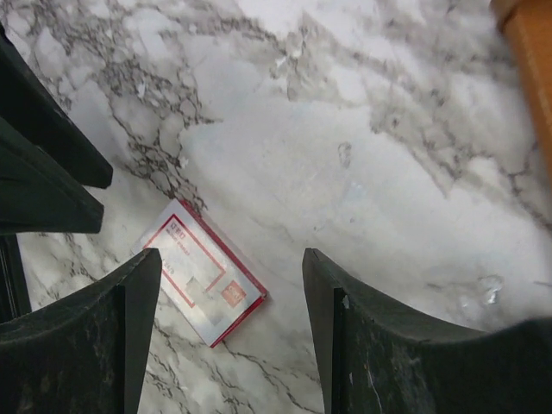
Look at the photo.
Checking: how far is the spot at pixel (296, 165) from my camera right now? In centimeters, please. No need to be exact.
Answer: 19
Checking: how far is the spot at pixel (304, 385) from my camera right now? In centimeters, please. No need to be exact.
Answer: 18
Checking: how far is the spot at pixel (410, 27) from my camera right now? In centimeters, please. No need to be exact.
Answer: 18
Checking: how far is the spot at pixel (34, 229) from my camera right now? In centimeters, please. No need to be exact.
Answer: 15
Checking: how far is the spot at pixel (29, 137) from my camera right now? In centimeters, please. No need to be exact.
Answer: 17
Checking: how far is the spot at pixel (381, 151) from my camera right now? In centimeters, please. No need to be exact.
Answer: 18
